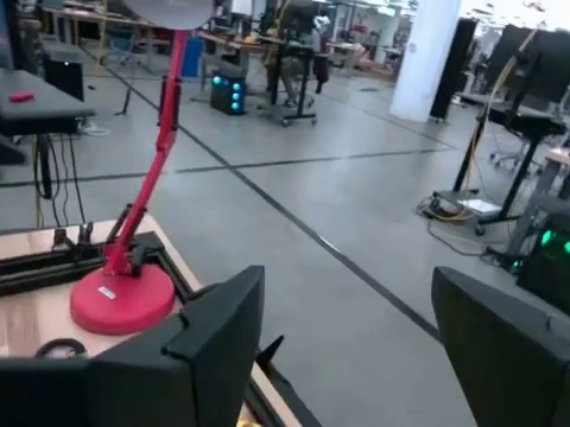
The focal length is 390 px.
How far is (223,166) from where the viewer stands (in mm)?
3535

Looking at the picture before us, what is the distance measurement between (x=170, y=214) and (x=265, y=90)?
3500 mm

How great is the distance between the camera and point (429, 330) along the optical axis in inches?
77.97

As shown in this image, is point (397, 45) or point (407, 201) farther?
point (397, 45)

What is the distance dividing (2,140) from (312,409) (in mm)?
1452

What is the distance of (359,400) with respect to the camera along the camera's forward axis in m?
1.54

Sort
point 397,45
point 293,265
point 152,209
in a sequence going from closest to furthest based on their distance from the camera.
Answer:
point 293,265 → point 152,209 → point 397,45

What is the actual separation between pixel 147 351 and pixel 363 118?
6.31 m

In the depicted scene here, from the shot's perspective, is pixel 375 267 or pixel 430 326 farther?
pixel 375 267

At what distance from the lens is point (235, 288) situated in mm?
88

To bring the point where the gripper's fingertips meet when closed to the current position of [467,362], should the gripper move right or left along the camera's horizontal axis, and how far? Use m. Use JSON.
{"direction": "right", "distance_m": 0.022}

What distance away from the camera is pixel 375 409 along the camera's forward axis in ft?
4.95

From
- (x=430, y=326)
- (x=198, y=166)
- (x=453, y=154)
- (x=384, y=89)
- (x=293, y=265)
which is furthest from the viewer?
(x=384, y=89)

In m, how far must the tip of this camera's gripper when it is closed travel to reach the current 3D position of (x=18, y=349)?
0.57

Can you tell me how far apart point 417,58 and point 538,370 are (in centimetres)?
614.4

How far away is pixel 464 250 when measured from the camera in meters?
2.85

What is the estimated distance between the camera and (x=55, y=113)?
0.98 m

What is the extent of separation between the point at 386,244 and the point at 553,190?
130.6 cm

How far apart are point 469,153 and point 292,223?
178.5 centimetres

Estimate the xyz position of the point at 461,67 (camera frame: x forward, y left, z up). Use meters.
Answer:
(5.360, -2.533, 2.108)

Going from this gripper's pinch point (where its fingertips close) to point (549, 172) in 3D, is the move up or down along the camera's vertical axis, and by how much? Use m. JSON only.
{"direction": "up", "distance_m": 0.299}

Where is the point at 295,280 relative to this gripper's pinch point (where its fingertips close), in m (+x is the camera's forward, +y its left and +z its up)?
(2.093, -0.042, -0.363)

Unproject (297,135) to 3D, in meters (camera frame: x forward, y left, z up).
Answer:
(4.798, -0.162, 0.964)

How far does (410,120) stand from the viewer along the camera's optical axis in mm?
6060

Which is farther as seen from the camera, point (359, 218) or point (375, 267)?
point (359, 218)

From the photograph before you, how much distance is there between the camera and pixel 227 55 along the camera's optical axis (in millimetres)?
5446

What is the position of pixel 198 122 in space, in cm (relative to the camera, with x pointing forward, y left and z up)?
(458.4, 99.5, 105.9)
